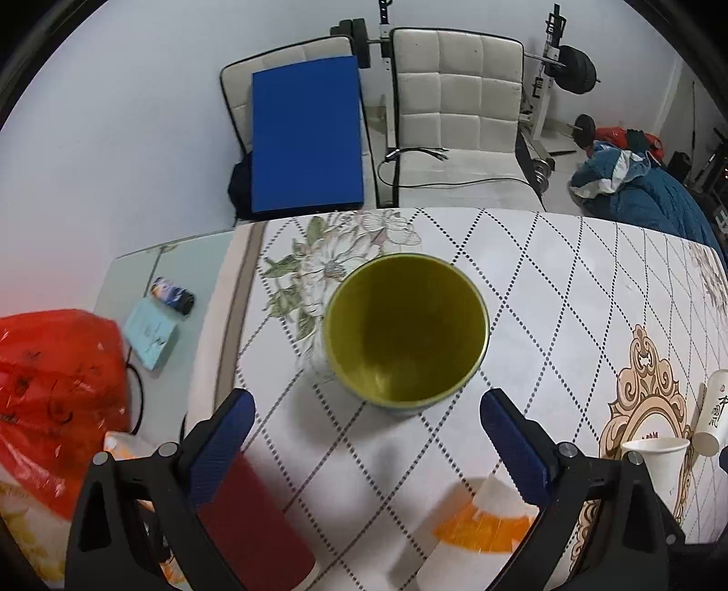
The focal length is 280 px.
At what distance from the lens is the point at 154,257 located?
30.7 cm

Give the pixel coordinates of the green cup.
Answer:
[406, 334]

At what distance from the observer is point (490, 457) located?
0.171m

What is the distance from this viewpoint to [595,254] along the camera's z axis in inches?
8.92

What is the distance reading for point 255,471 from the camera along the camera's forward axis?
0.604 ft

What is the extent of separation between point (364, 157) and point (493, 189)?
0.396 m

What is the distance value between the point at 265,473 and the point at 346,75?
31.28 inches

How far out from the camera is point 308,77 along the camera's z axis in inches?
20.56

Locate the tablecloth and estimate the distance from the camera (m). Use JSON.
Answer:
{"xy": [546, 282], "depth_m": 0.222}

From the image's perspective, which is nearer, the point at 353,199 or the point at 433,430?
the point at 433,430

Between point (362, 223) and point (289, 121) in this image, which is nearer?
point (362, 223)

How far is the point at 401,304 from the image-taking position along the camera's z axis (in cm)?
15.5

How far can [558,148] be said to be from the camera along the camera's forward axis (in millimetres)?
1399

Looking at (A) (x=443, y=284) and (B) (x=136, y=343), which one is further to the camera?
(B) (x=136, y=343)

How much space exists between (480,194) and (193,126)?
77.6cm

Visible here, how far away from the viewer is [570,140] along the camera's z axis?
1456 mm

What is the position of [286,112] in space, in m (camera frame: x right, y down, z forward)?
(-0.202, -0.501, 0.566)

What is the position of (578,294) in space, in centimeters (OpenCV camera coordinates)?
(20.5, -1.3, 21.3)

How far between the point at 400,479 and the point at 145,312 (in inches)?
12.36
